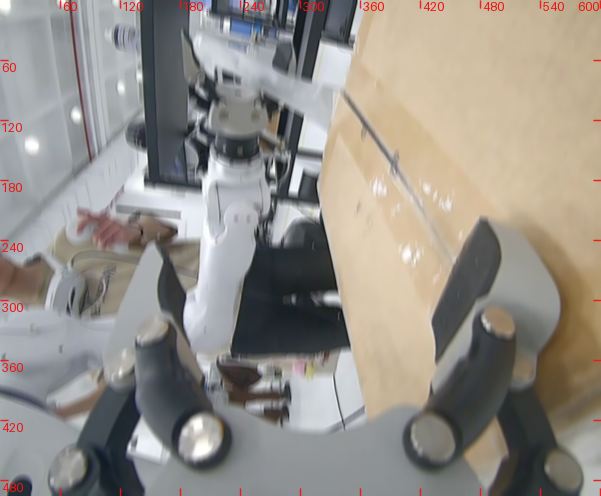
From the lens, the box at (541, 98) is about 8.5cm away.
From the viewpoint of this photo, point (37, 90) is 414.7cm away.
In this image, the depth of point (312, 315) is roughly 88.2cm.
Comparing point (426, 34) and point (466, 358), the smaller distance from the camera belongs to point (466, 358).
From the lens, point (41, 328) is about 50.0cm away.
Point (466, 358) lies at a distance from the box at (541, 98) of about 8.4cm.
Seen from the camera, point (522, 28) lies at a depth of 9.0cm.
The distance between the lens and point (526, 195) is 9.2cm.
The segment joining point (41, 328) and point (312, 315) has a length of 56.9cm.
